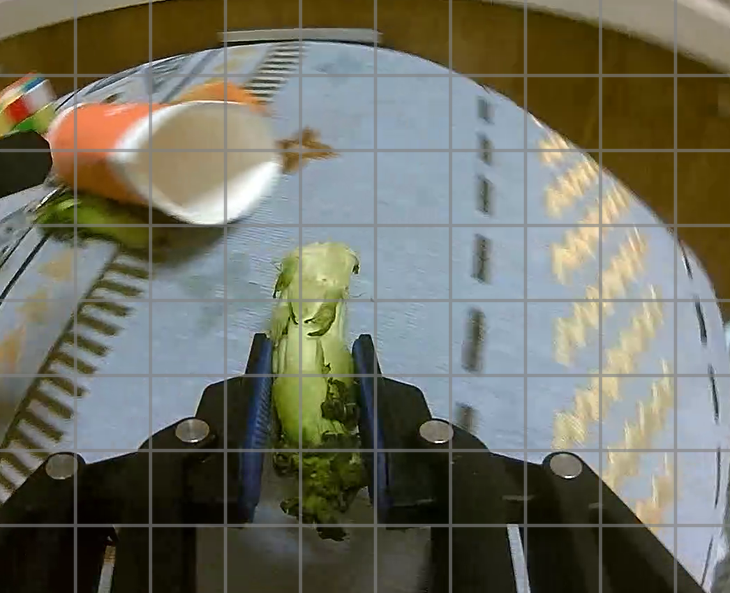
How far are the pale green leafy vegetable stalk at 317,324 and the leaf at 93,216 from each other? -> Roughly 15.0cm
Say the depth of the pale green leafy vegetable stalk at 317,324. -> Roughly 11.9cm
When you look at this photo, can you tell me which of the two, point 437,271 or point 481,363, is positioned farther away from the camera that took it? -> Point 437,271
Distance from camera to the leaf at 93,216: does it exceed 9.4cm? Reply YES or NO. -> YES
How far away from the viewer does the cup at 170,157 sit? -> Roughly 15.1cm
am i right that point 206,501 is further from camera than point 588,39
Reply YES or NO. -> NO
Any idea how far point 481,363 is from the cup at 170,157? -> Roughly 14.4cm
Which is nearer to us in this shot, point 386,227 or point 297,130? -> Point 386,227
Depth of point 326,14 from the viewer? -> Roughly 31.1cm
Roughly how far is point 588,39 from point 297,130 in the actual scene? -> Roughly 27.8cm
